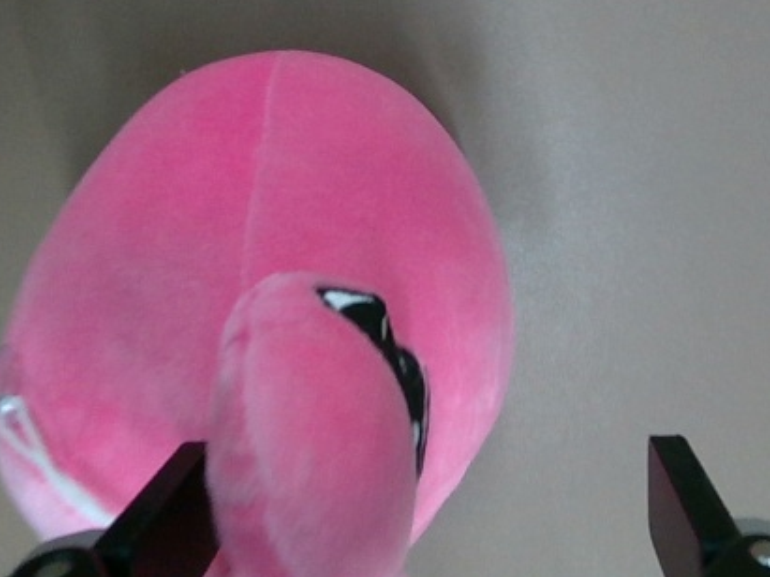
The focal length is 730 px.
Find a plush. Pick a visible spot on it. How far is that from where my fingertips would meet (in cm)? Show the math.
Where the fingertips would meet: at (436, 450), depth ≈ 16.4 cm
Plush: at (268, 281), depth ≈ 15.2 cm
Ahead = object depth − fingertip depth = 15.2 − 16.4 = -1.2 cm
Right of the fingertips ≈ -3.4 cm
Down from the fingertips ≈ -4.0 cm
Straight-line distance = √(ahead² + right² + down²) = √((-1.2)² + (-3.4)² + (-4.0)²) = 5.4 cm
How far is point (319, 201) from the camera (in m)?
0.178
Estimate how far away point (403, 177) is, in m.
0.195
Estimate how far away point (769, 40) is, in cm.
30.3
